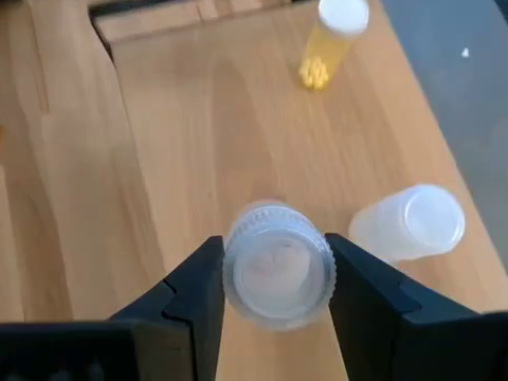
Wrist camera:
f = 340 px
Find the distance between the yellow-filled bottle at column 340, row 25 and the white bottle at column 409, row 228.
10.5 cm.
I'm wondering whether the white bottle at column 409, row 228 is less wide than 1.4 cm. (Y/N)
N.
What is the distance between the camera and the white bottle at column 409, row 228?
15.2 cm.
